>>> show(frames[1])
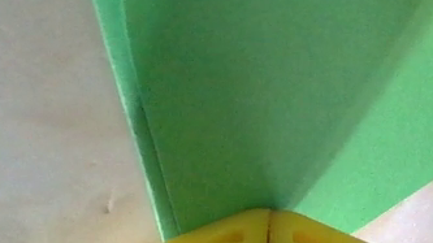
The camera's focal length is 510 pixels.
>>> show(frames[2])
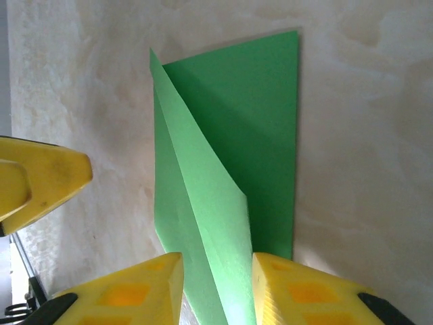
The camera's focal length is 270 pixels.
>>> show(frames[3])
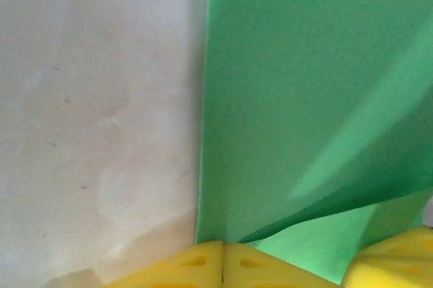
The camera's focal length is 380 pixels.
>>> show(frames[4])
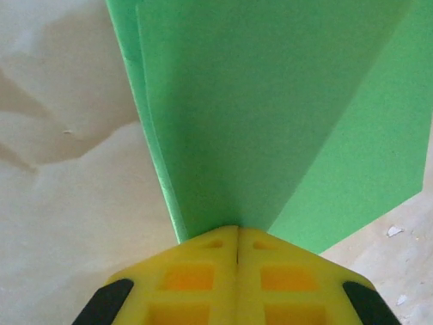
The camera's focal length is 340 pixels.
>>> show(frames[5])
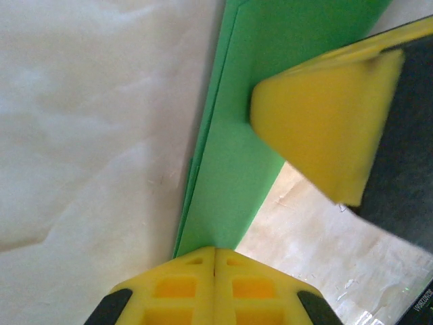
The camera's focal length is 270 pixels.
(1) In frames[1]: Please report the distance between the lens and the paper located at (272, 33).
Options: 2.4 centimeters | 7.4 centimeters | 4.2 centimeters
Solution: 7.4 centimeters
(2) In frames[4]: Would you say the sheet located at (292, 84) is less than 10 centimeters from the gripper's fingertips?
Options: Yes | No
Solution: Yes
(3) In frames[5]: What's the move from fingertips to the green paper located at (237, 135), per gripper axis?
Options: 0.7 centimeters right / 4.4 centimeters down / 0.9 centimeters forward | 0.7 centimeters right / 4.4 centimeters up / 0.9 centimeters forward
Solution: 0.7 centimeters right / 4.4 centimeters up / 0.9 centimeters forward
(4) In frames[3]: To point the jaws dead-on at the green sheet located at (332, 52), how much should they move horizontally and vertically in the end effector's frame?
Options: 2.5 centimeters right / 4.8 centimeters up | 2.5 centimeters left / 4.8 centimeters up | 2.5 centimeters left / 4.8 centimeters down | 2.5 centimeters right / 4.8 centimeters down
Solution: 2.5 centimeters right / 4.8 centimeters up
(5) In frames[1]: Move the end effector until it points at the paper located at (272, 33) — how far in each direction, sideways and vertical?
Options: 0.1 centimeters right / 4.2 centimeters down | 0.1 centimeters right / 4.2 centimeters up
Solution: 0.1 centimeters right / 4.2 centimeters up
